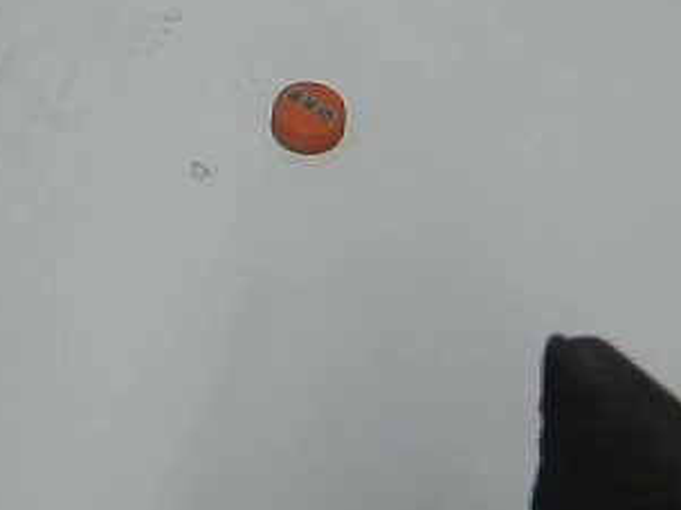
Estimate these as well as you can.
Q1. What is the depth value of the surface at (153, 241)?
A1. 15.7 in

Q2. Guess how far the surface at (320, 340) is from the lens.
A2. 15.3 in

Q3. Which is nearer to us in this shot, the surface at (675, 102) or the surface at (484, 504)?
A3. the surface at (484, 504)

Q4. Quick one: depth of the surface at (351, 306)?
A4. 15.7 in

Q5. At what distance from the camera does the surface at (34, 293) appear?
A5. 15.0 in

